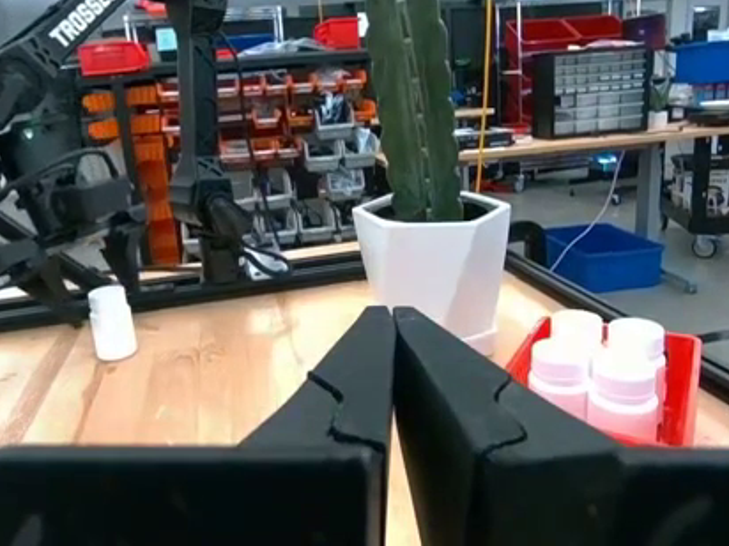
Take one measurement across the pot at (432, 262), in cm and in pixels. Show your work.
True size: about 12.4 cm
Opposite edges: (363, 260), (502, 276)
Size in pixels = sqrt((502 - 363)^2 + (276 - 260)^2) = 140 px
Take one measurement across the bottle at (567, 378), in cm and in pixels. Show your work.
True size: about 4.0 cm
Opposite edges: (529, 372), (588, 382)
Size in pixels = sqrt((588 - 529)^2 + (382 - 372)^2) = 60 px
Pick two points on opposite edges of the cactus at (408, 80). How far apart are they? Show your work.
True size: about 6.5 cm
Opposite edges: (374, 84), (450, 77)
Size in pixels = sqrt((450 - 374)^2 + (84 - 77)^2) = 76 px
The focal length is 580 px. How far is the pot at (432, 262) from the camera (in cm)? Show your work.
Distance from the camera = focal length * true size / size in pixels = 580 * 12.4 / 140 = 51.4 cm
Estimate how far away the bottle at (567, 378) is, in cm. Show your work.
Distance from the camera = focal length * true size / size in pixels = 580 * 4.0 / 60 = 38.7 cm
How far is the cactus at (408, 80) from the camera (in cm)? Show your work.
Distance from the camera = focal length * true size / size in pixels = 580 * 6.5 / 76 = 49.6 cm
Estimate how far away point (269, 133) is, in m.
2.49
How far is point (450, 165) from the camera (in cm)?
50.2
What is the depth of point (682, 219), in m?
3.08
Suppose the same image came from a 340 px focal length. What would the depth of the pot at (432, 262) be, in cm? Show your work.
Distance from the camera = focal length * true size / size in pixels = 340 * 12.4 / 140 = 30.1 cm
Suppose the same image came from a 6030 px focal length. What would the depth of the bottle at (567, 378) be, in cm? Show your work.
Distance from the camera = focal length * true size / size in pixels = 6030 * 4.0 / 60 = 402.0 cm
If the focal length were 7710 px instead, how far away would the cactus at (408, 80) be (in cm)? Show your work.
Distance from the camera = focal length * true size / size in pixels = 7710 * 6.5 / 76 = 659.4 cm
